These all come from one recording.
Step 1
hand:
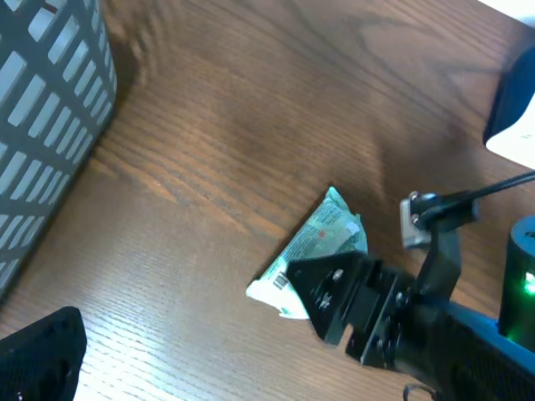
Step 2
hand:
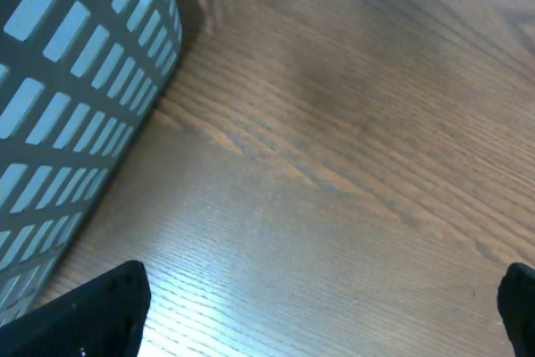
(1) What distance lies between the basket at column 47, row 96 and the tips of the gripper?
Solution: 143mm.
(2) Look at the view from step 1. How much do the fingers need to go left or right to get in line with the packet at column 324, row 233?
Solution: Right: 63mm.
